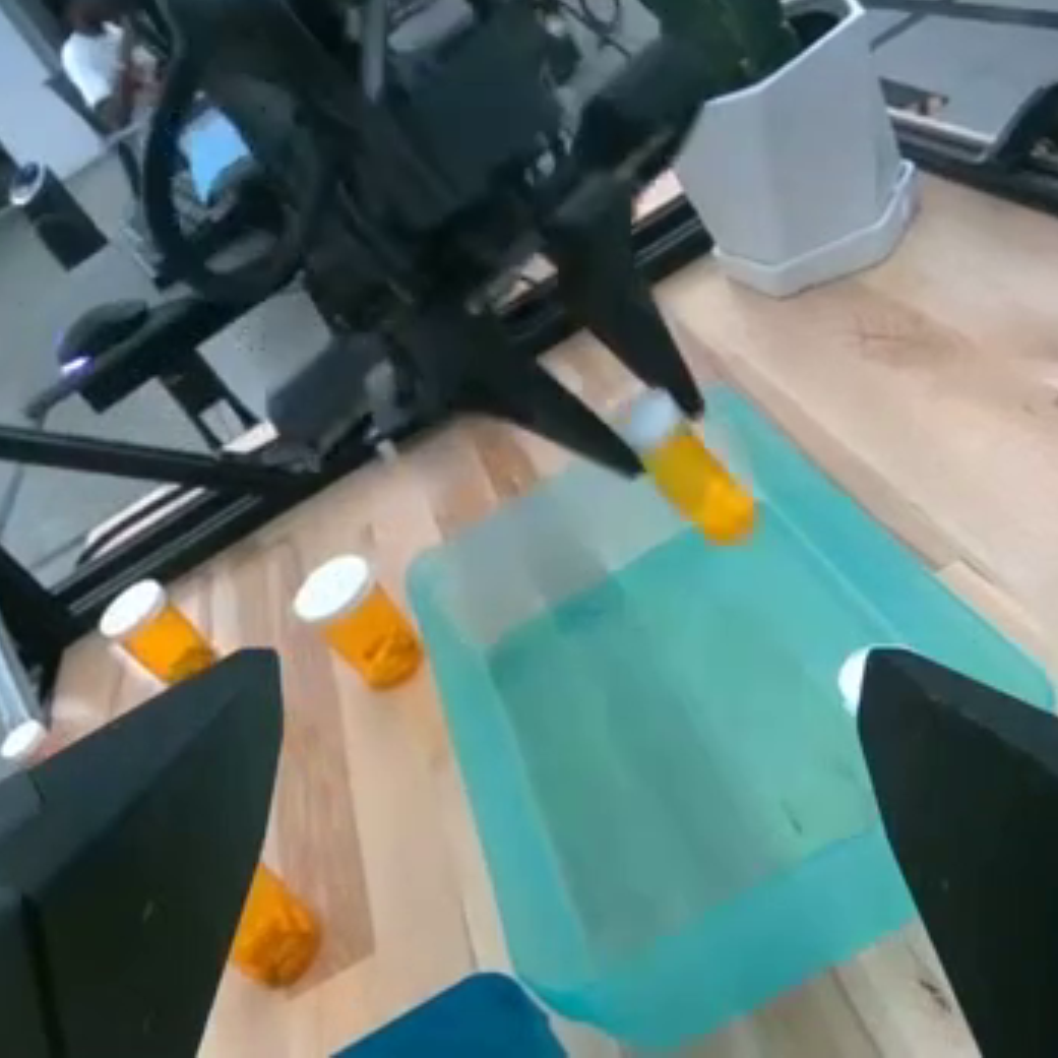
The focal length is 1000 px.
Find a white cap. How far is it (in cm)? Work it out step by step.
Pixel: (333, 586)
Endpoints: (296, 614), (367, 566)
Span in pixels = sqrt((367 - 296)^2 + (614 - 566)^2) = 86 px
Real span: about 4.6 cm
Depth = focal length * real span / span in pixels = 1000 * 4.6 / 86 = 53.5 cm
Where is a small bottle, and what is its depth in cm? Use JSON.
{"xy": [693, 480], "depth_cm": 33.7}
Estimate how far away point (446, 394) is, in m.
0.316
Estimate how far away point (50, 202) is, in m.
2.643
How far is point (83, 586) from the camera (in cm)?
83.0
